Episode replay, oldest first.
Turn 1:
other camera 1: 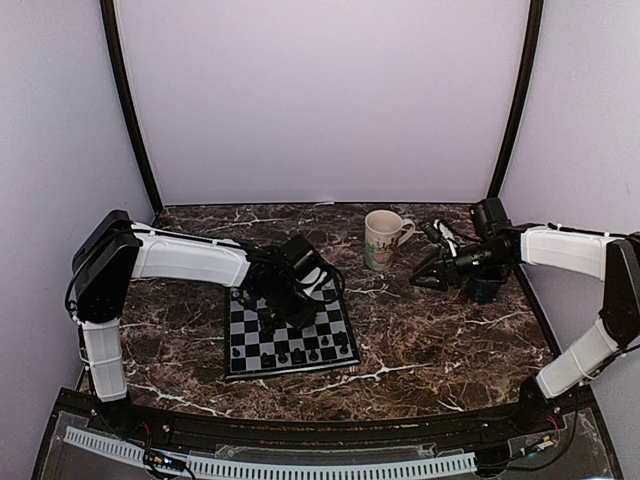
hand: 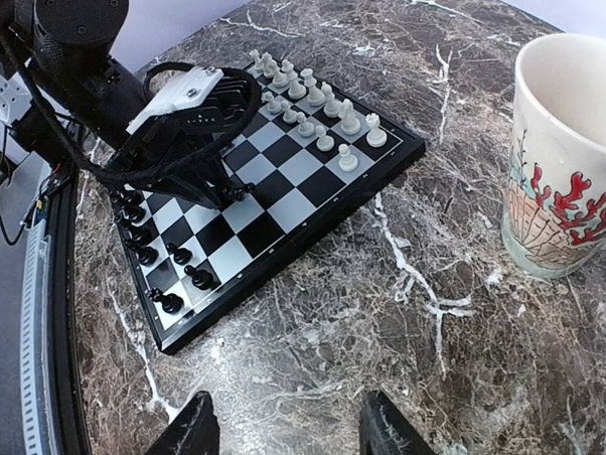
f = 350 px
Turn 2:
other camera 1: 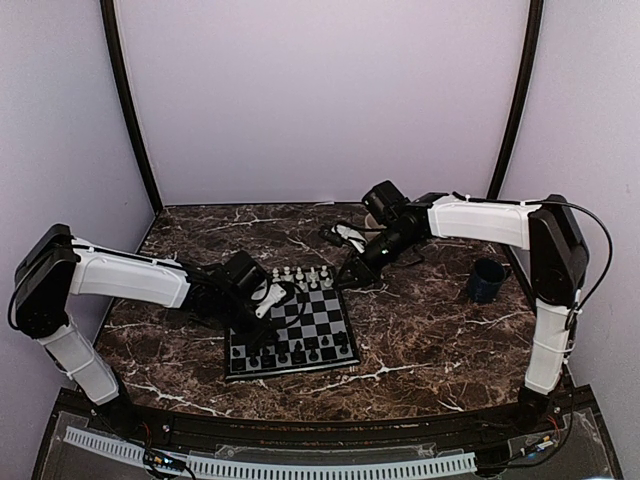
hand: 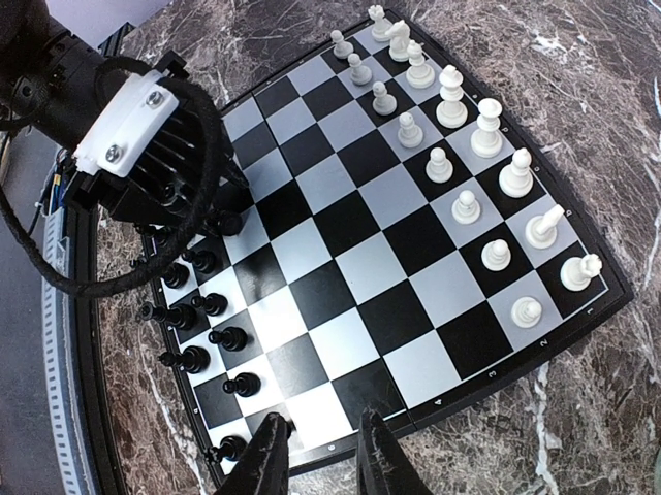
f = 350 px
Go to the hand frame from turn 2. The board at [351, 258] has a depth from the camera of 20 cm.
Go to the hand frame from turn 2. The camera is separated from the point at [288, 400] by 19 cm.
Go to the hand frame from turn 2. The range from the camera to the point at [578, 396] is 15 cm.
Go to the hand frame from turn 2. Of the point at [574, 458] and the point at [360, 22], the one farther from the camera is the point at [360, 22].
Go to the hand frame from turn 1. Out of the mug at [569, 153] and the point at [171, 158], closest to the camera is the mug at [569, 153].
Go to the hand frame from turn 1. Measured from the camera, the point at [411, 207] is 27 cm away.
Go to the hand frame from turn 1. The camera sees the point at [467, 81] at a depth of 32 cm.
